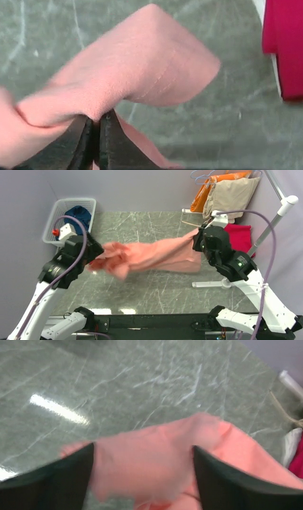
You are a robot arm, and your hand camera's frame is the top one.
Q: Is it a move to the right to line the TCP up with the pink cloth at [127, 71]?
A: Yes.
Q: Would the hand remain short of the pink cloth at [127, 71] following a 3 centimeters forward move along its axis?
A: No.
